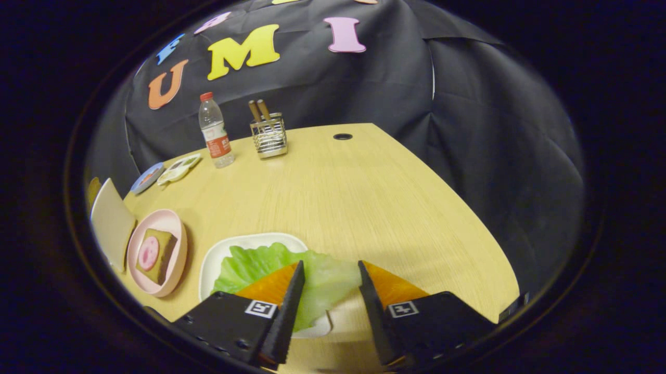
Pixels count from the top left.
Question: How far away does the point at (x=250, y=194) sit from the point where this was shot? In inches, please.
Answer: 11.0

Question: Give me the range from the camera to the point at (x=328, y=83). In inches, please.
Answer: 22.2

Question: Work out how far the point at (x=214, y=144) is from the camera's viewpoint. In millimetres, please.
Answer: 313

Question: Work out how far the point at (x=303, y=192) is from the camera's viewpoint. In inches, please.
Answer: 10.9

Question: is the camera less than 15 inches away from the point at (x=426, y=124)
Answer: no

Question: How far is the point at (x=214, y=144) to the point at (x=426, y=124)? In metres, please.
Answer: 0.885

